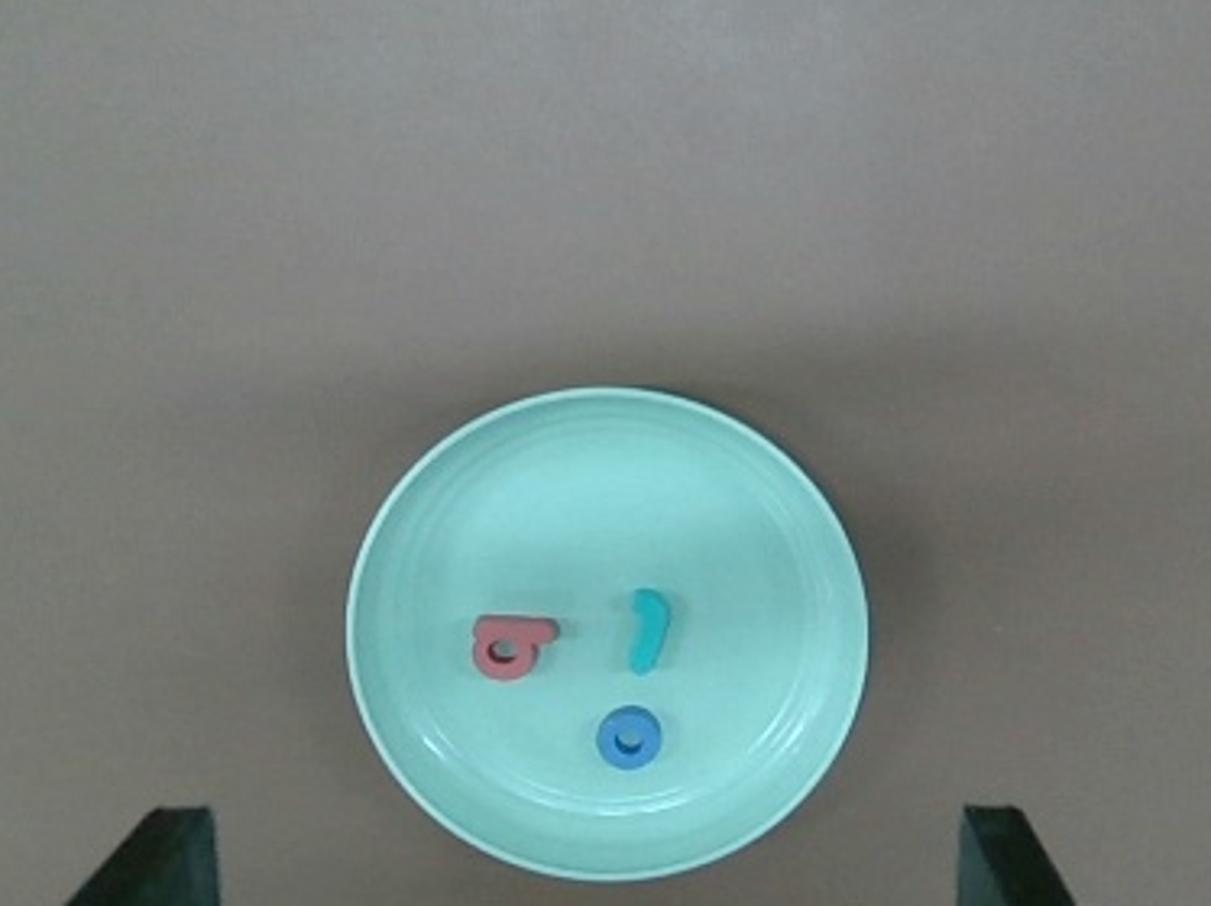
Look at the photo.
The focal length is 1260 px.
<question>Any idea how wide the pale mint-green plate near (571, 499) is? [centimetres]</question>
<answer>19.6</answer>
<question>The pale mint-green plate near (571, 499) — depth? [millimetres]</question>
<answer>487</answer>
